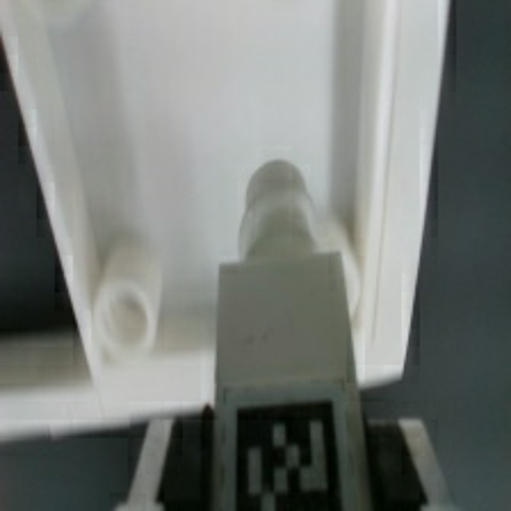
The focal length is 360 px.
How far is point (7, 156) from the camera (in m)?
0.192
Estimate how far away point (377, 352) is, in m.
0.218
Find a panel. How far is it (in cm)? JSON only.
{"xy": [138, 138], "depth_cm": 19.5}
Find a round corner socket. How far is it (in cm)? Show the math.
Position in the image: (124, 320)
Endpoints: (96, 296), (157, 303)
Size in pixels = √((157 − 96)² + (303 − 296)²) = 61 px
True size ≈ 3.3 cm
Distance from the camera = focal length × true size / size in pixels = 360 × 3.3 / 61 = 19.5 cm
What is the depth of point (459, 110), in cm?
20.2
